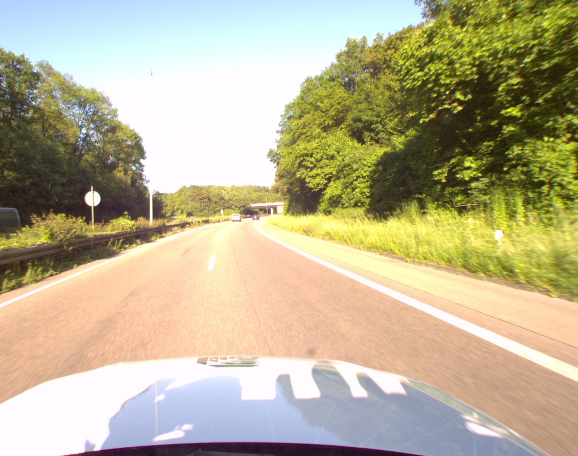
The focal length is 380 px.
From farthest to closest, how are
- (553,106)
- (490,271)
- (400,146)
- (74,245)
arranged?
(400,146), (553,106), (74,245), (490,271)

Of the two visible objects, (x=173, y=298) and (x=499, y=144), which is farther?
(x=499, y=144)

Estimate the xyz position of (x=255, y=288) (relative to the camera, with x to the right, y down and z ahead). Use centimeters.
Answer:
(-77, 125, 806)

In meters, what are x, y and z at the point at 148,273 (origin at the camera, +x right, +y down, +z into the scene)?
(-3.78, 1.21, 9.59)

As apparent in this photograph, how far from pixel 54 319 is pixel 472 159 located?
1643 cm

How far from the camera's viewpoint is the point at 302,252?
16146 millimetres

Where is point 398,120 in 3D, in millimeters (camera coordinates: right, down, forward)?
(5391, -5514, 20584)

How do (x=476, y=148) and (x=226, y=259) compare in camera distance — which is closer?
(x=226, y=259)

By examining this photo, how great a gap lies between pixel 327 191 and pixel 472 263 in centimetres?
2728

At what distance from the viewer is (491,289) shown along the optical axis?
8437 mm

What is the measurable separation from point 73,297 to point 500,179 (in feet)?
52.0

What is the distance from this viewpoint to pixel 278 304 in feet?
21.7

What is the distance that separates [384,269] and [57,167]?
49494 millimetres

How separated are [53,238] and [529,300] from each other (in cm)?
1160

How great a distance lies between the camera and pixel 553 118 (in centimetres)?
1362

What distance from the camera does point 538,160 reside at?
1368 centimetres

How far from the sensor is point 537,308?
687 cm

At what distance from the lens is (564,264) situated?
8.26 metres

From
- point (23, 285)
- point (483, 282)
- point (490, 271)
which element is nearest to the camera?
point (23, 285)

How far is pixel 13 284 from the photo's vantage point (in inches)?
282

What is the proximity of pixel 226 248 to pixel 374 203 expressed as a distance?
12.4 metres

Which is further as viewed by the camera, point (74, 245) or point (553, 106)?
point (553, 106)

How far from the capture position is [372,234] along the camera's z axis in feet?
60.3
